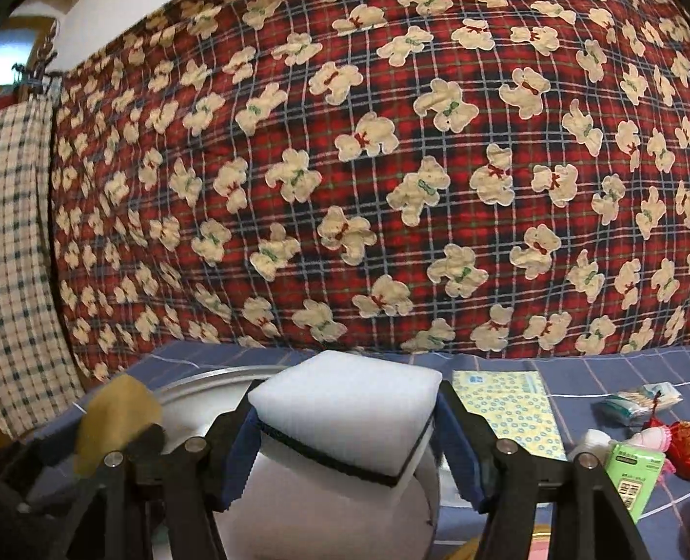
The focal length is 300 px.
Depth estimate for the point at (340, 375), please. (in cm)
10.5 cm.
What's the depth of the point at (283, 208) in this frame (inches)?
14.9 in.
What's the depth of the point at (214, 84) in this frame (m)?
0.374 m.
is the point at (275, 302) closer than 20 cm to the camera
No.
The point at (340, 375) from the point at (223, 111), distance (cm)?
42.8 cm.
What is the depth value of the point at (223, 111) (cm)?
36.8 cm.
